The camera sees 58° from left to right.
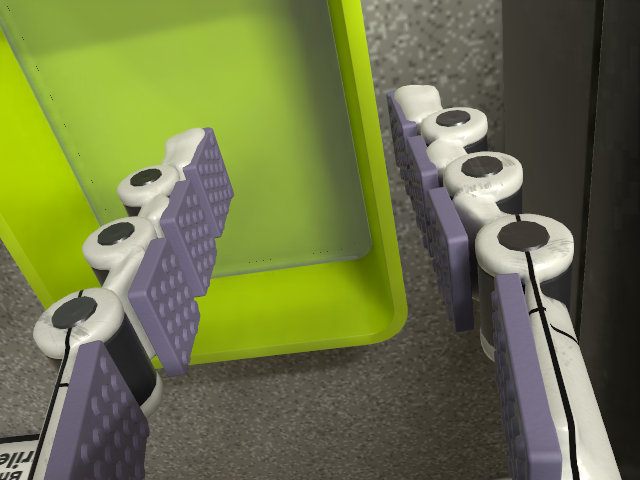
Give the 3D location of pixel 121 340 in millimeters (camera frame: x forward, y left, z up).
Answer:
(99, 34, -17)

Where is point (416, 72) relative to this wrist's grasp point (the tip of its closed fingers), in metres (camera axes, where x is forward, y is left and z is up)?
(0.221, -0.065, 0.091)

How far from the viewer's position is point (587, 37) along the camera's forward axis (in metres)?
0.340

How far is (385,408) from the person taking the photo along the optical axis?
1.837 feet

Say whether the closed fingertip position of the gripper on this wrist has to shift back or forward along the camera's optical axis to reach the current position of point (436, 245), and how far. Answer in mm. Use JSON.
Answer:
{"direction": "back", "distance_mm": 37}

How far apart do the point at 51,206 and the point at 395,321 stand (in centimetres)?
24.0

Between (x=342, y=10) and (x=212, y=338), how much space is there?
0.244 m

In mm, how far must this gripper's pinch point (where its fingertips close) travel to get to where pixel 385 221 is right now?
191

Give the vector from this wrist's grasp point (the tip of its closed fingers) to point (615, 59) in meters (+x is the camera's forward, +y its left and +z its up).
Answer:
(0.156, -0.159, 0.079)

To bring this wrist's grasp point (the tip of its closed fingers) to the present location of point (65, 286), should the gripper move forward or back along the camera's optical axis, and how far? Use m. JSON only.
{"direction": "forward", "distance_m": 0.244}

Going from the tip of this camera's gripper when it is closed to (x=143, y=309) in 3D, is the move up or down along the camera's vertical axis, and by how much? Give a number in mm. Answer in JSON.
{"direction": "down", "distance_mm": 29}

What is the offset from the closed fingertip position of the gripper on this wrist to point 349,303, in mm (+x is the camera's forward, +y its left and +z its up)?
(262, -24, -61)

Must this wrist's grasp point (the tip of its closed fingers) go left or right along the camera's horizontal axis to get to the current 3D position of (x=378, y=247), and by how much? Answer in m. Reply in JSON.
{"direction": "right", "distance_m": 0.042}

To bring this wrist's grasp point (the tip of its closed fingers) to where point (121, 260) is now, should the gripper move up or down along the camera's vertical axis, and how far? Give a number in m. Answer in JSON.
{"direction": "down", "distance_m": 0.020}

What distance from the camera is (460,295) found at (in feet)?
0.339

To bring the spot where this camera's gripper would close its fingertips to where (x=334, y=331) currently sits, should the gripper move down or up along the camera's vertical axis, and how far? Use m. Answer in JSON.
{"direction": "down", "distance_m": 0.079}

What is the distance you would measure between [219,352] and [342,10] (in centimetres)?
24.2

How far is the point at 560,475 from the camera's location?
6.3 centimetres

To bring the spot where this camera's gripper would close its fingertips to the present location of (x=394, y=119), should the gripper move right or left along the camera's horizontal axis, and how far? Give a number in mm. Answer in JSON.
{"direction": "right", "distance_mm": 22}

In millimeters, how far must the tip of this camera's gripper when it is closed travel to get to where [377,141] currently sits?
165
